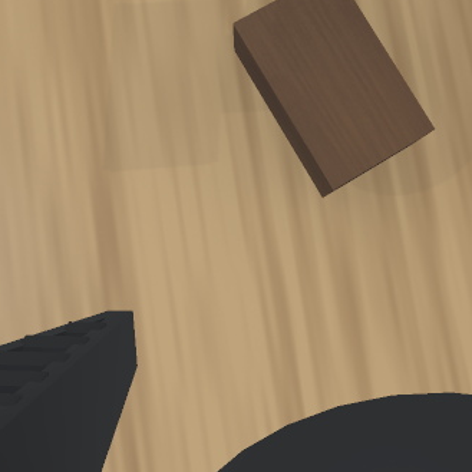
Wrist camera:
**camera to the block @ (329, 82) distance pls**
173 millimeters

**vertical distance from gripper axis to the block @ (329, 82) (tool frame)?**
36 millimeters up

**Tell me the along-axis distance from the gripper's tips to the spot at pixel (403, 95).**
65 millimeters

